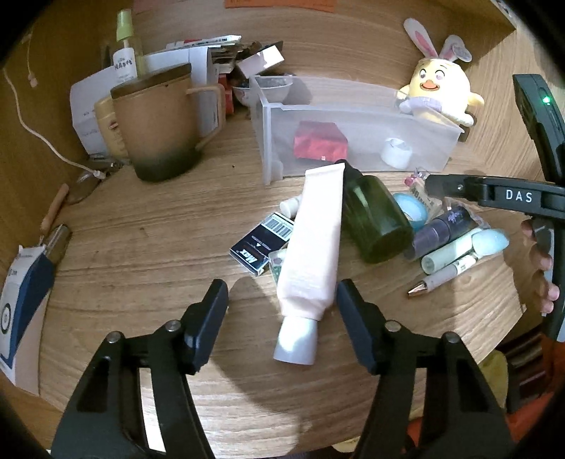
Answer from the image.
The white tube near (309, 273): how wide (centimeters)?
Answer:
approx. 3.0cm
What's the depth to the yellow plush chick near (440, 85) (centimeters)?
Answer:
approx. 27.2cm
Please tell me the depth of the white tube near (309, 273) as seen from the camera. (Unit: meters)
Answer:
approx. 0.117m
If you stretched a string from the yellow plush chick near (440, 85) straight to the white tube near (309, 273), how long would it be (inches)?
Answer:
approx. 18.0in
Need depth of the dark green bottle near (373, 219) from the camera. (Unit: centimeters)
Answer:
approx. 12.8cm
